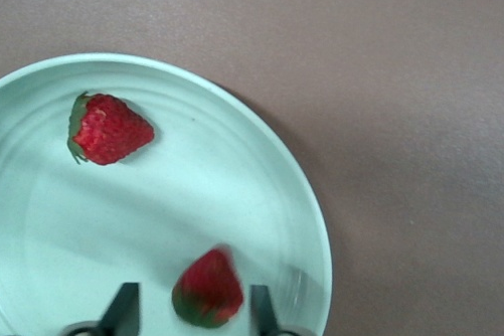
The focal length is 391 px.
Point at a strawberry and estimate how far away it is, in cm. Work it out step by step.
Location: (208, 290)
Edges: (180, 317), (235, 271)
Size in the image = √((235 − 180)² + (317 − 271)²) = 72 px
Real size ≈ 3.5 cm
Distance = focal length × real size / size in the image = 391 × 3.5 / 72 = 19.0 cm
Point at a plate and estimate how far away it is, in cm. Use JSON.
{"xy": [4, 229], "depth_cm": 20.3}
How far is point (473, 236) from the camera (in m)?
0.181
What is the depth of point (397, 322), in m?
0.195
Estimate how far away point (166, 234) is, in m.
0.196
